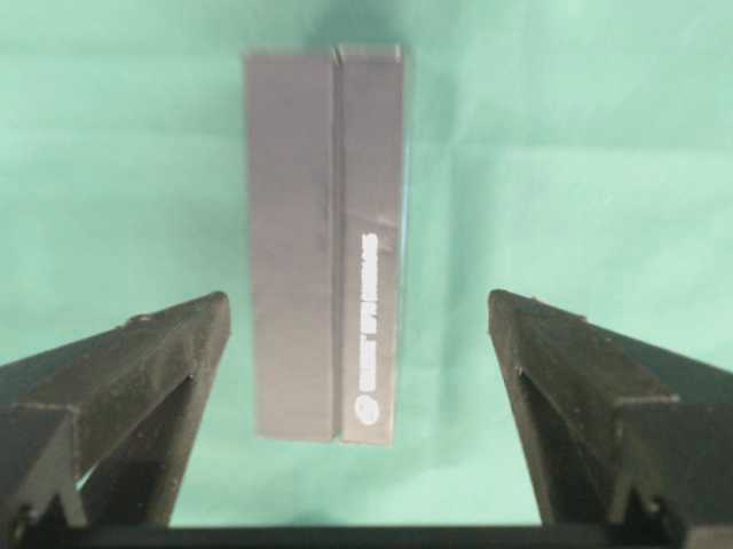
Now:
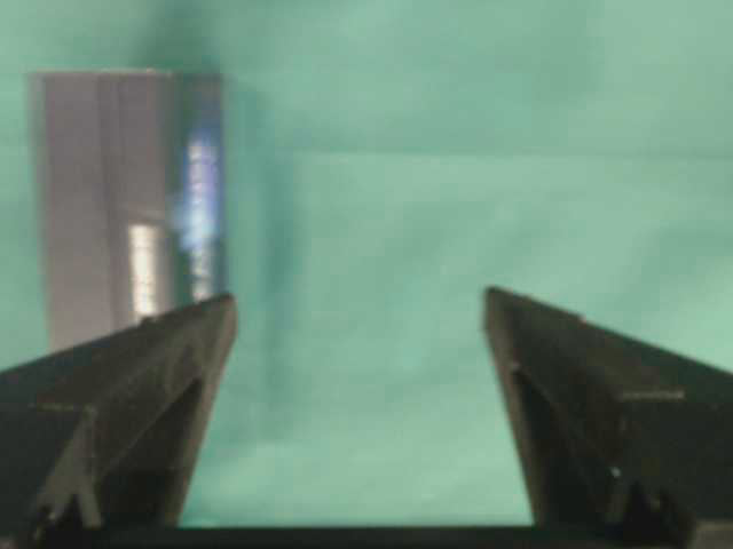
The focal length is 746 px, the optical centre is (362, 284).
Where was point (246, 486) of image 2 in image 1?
[413, 514]
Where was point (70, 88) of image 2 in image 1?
[293, 74]
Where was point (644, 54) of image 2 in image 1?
out of view
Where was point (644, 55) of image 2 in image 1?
out of view
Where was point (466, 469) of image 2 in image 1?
hidden
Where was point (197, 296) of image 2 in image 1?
[397, 310]
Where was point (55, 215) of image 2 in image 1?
[265, 222]
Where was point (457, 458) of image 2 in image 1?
hidden
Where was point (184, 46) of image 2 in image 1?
[368, 27]
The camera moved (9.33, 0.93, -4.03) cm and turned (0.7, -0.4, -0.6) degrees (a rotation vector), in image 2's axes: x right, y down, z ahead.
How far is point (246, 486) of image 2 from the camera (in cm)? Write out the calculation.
In image 1: (413, 514)
Lens distortion: small
With the camera's turn undone = (413, 514) rotated by (-0.7, 0.4, 0.6) degrees = (416, 525)
Shift in x = 416 - 246 = 170 px
Pixels from centre = 416 - 362 = 54 px
Depth = (focal length * move right - pixels from centre * move ahead) / shift = (746 * 9.33 - 54 * (-4.03)) / 170 = (6960.18 - (-217.62)) / 170 = 7177.8 / 170 = 42.2 cm
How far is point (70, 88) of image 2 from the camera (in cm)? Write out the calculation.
In image 1: (293, 74)
Lens distortion: small
With the camera's turn undone = (293, 74) rotated by (-0.7, 0.4, 0.6) degrees = (301, 83)
Shift in x = 301 - 70 = 231 px
Pixels from centre = 301 - 362 = -61 px
Depth = (focal length * move right - pixels from centre * move ahead) / shift = (746 * 9.33 - (-61) * (-4.03)) / 231 = (6960.18 - 245.83) / 231 = 6714.35 / 231 = 29.1 cm
